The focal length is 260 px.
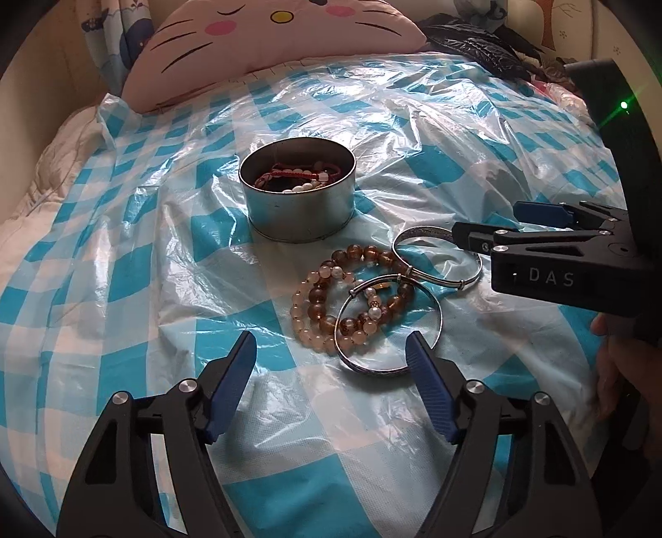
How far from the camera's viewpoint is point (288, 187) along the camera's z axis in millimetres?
226

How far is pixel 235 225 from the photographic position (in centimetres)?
21.1

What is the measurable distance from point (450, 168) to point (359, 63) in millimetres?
620

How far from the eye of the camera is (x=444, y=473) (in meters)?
0.076

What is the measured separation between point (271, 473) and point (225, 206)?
0.721 feet

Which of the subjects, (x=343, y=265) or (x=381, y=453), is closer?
(x=381, y=453)

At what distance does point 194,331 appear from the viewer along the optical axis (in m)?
0.145

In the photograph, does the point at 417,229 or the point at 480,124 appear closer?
the point at 417,229

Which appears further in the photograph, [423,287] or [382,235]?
[382,235]

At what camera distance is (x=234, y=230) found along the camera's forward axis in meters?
0.208

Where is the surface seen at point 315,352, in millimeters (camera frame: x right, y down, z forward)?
(-8, 48, 143)

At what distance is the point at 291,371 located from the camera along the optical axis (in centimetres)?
12.9

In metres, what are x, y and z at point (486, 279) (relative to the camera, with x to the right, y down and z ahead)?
(0.103, 0.006, 0.145)

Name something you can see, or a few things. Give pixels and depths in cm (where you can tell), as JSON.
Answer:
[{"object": "pink cat-face pillow", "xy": [269, 37]}, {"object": "round metal tin", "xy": [297, 194], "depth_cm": 16.8}]

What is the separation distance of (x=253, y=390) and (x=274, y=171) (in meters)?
0.189

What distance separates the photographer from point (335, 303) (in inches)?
6.48

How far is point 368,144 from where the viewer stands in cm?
26.9
